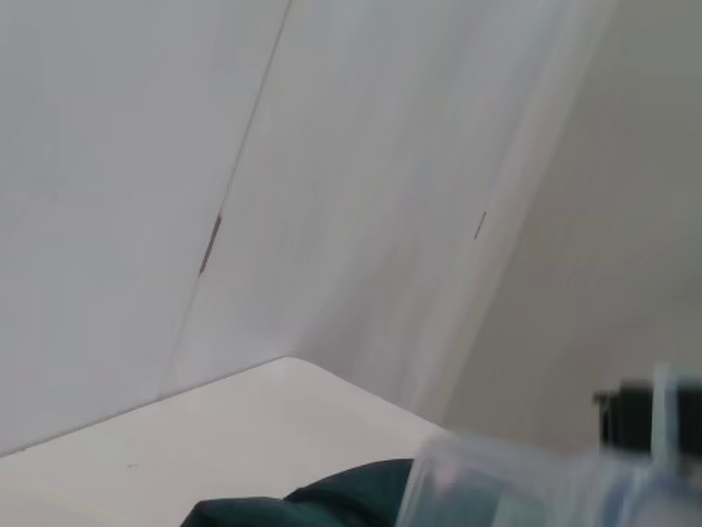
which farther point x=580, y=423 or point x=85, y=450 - point x=580, y=423
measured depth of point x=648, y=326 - 152.1 cm
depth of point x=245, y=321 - 72.1 cm
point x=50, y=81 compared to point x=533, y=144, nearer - point x=50, y=81
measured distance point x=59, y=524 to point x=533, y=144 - 104.8 cm
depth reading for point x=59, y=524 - 47.2 cm
